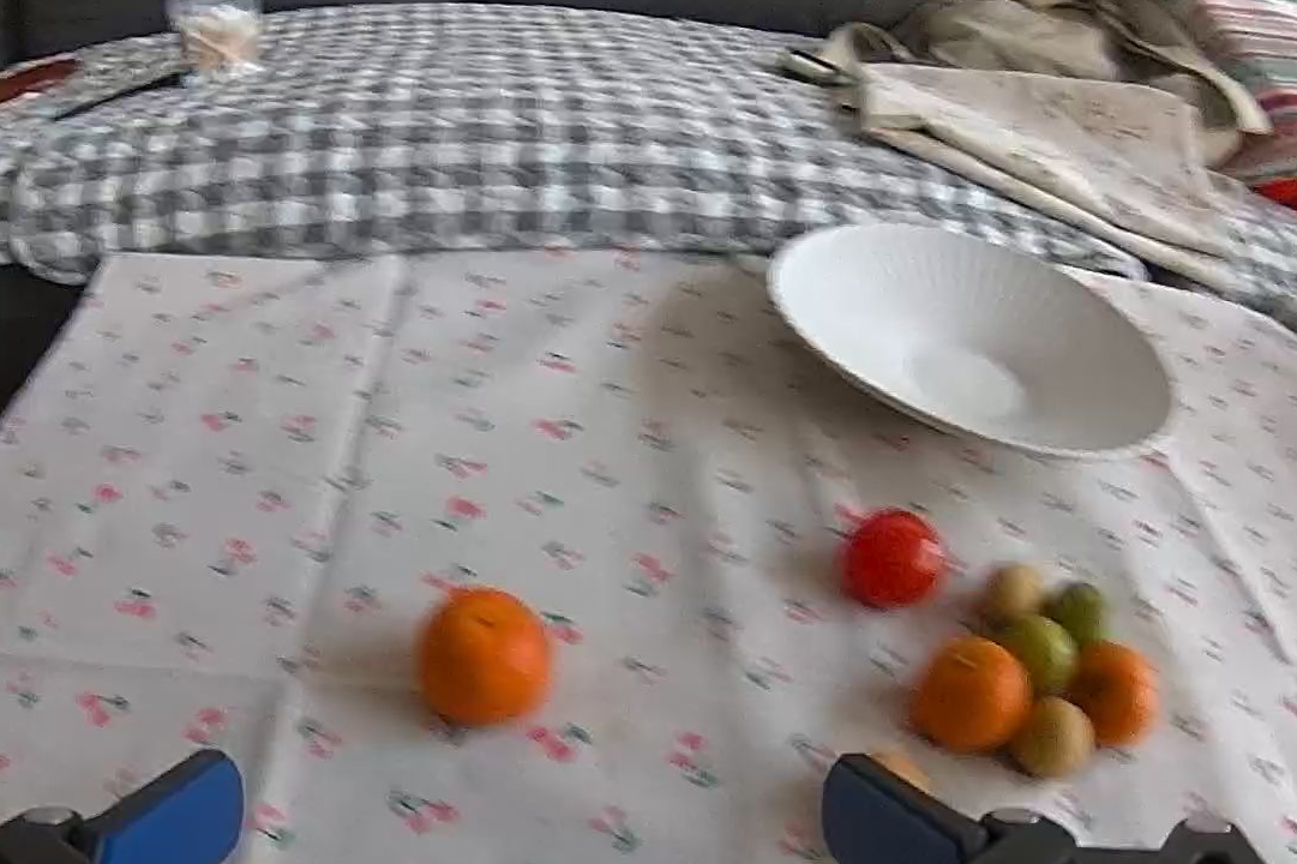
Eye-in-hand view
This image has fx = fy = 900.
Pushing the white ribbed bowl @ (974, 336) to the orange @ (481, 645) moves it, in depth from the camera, closer
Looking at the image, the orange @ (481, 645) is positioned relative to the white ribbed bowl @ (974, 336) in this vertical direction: down.
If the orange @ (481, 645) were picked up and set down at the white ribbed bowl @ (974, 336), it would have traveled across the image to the right.
